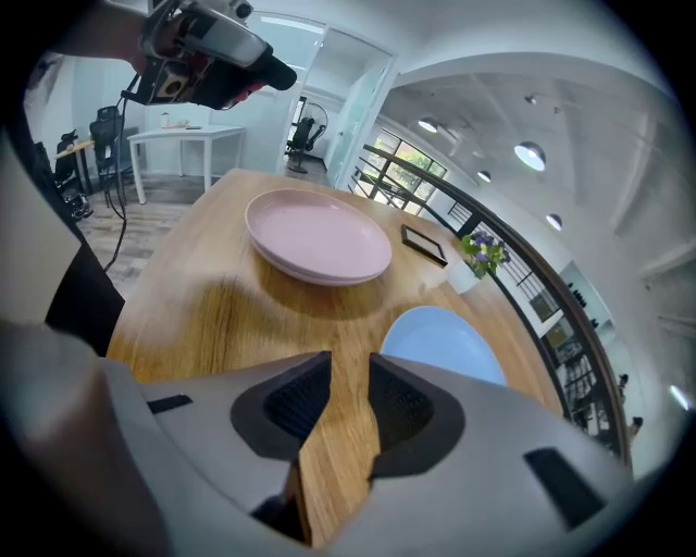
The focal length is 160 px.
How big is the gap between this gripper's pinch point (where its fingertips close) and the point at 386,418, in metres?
0.054

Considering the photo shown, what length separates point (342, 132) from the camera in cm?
249.7

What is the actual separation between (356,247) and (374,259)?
0.170 feet

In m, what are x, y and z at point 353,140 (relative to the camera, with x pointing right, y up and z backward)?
(0.062, 1.957, -1.994)

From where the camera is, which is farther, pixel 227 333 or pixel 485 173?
pixel 485 173

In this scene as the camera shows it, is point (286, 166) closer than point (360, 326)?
No

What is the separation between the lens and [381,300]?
0.252 meters

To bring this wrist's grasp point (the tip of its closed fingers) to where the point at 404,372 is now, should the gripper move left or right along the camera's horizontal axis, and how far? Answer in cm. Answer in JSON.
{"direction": "right", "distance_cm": 3.7}

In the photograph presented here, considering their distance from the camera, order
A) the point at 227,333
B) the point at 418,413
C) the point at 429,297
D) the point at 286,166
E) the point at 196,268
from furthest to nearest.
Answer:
the point at 286,166
the point at 429,297
the point at 196,268
the point at 227,333
the point at 418,413

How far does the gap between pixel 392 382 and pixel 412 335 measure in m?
0.141

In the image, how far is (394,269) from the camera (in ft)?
1.068

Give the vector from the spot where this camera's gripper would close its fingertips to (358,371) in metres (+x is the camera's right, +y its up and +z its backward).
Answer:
(0.016, -0.052, -0.059)

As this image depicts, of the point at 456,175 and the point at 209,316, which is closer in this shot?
the point at 209,316

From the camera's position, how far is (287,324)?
6.81 inches

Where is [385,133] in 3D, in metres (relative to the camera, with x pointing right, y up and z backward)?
(1.099, 4.382, -4.065)

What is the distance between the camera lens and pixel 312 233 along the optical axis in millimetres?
293

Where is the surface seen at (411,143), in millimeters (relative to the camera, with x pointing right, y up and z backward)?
(1892, 4062, -4053)

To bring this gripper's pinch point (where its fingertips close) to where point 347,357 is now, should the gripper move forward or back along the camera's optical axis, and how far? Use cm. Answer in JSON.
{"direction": "forward", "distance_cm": 6.6}

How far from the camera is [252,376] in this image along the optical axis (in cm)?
6.7

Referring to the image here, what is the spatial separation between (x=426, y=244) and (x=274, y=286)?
45.0 centimetres

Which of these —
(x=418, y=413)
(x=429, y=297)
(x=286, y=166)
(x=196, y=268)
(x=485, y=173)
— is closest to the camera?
(x=418, y=413)

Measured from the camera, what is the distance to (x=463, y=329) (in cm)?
23.6

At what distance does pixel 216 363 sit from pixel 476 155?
6.344 metres

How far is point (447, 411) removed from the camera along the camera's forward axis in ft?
0.152

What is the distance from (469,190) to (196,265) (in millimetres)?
7183

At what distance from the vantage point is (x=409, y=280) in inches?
12.62

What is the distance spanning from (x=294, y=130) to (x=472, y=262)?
15.881 ft
